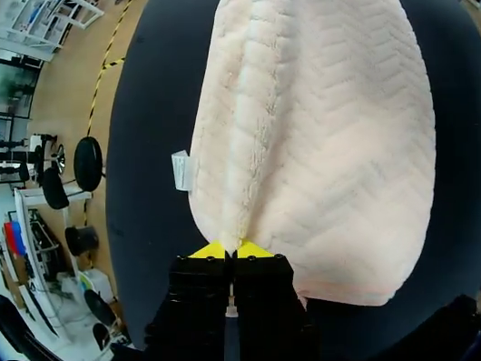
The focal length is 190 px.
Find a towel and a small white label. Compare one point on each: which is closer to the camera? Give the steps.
Towel: pixel (321, 129), depth ≈ 11.8 cm
Small white label: pixel (181, 171), depth ≈ 17.8 cm
Depths: 11.8 < 17.8
Answer: towel
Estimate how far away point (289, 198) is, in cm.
12.7
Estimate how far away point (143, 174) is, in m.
0.202
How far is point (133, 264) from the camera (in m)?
0.208
